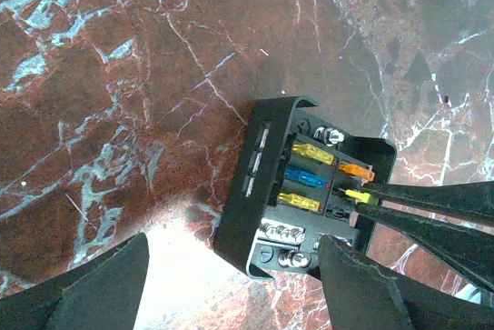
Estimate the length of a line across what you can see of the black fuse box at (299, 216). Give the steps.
True size ≈ 8.1 cm
Edge pixels: (283, 270), (327, 122)
Apparent size = √((327 − 283)² + (270 − 122)²) = 154 px
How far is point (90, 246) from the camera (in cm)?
15.4
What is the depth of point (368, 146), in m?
0.205
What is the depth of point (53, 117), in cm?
13.7
